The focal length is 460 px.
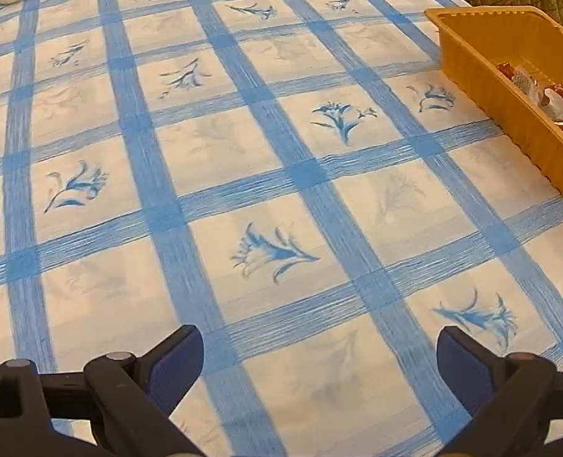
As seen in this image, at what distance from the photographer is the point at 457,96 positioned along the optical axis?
462 millimetres

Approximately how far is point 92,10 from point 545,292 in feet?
2.024

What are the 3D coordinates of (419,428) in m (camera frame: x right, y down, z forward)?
(0.083, 0.125, 0.258)

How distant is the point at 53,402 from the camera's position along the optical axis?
89mm

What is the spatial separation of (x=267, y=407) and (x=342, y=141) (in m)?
0.239

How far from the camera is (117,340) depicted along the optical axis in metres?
0.283

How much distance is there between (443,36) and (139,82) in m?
0.322

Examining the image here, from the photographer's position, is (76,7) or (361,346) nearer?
(361,346)

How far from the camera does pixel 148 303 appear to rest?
0.301m

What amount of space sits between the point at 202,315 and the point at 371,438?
0.133 meters

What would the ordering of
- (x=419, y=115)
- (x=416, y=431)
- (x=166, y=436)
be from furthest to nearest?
(x=419, y=115), (x=416, y=431), (x=166, y=436)

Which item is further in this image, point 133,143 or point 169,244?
point 133,143

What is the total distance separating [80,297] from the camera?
0.983 feet

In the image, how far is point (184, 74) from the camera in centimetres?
45.3

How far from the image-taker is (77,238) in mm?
328

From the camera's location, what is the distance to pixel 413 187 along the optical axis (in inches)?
14.82

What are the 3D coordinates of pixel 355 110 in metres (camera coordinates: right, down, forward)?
(0.070, -0.113, 0.431)

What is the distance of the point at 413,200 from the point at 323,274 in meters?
0.106

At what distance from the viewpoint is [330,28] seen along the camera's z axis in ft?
1.733

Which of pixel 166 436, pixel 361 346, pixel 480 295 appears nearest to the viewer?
pixel 166 436

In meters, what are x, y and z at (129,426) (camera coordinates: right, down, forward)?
(-0.026, 0.033, 0.071)

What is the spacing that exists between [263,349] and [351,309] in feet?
0.216
